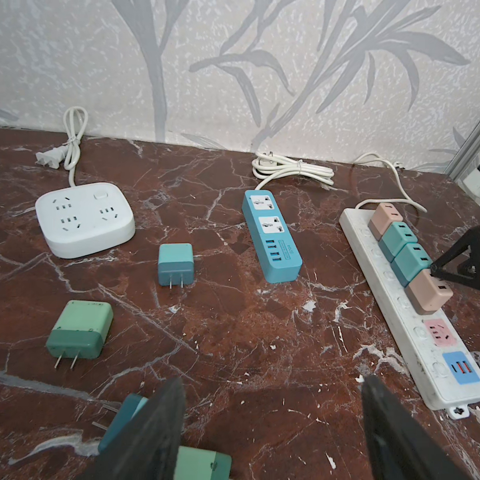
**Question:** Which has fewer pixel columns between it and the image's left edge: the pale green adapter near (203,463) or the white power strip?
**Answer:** The pale green adapter.

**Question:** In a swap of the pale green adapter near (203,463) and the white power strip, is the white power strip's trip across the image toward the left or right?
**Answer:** Left.

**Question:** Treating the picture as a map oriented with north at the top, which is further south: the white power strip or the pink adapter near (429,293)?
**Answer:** The white power strip.

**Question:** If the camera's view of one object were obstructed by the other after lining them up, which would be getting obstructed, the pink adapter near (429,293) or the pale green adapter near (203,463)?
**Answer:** The pink adapter.

